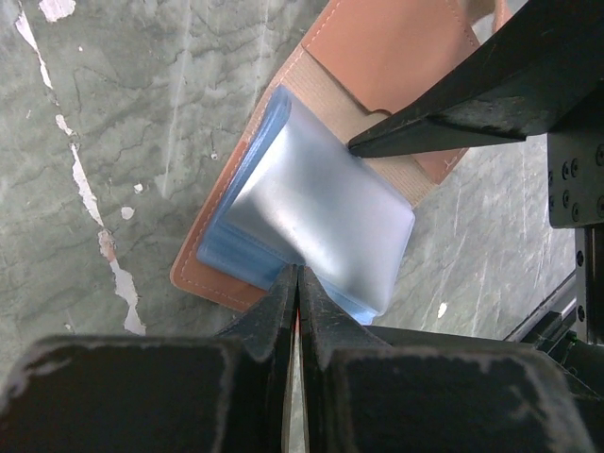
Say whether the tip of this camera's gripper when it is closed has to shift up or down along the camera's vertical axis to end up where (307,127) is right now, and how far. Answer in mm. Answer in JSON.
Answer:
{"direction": "up", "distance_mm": 59}

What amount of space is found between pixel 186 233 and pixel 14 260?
50 millimetres

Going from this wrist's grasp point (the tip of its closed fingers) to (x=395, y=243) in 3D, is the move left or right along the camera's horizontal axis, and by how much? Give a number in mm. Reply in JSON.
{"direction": "right", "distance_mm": 44}

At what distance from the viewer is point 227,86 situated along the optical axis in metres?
0.133

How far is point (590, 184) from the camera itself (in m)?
0.116

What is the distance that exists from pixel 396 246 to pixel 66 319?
0.136 meters

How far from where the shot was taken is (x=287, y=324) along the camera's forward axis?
3.75 inches

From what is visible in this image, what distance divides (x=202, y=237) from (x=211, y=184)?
0.065ft

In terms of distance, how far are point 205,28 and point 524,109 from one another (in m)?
0.108

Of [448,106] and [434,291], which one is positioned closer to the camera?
[448,106]

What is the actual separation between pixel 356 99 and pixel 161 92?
8.4cm

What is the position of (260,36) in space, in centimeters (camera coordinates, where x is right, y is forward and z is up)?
(-1.5, 13.7, 7.2)

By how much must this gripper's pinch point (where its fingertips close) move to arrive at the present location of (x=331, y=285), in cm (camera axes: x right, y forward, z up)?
(1.2, 1.3, -0.6)

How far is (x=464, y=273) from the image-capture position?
0.833 ft

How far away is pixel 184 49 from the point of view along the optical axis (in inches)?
4.82

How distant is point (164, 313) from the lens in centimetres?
13.3

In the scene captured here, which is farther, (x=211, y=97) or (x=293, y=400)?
(x=293, y=400)

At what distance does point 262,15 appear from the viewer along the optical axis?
0.137 m

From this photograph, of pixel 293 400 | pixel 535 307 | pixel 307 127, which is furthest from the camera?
pixel 535 307

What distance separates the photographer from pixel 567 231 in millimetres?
359

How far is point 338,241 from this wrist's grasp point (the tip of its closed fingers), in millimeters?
22

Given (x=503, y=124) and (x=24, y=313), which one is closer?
(x=24, y=313)

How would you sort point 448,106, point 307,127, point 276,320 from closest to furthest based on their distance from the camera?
point 276,320
point 448,106
point 307,127

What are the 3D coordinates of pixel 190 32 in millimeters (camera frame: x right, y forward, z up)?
(-37, 123, 66)

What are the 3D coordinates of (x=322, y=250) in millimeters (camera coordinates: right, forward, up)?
(9, 156, -9)

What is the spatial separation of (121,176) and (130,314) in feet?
0.155

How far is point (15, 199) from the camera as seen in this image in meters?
0.103
